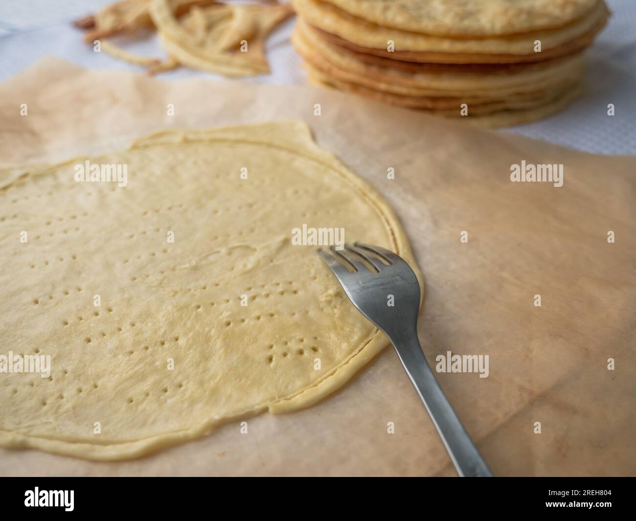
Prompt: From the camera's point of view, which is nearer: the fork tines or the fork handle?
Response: The fork handle.

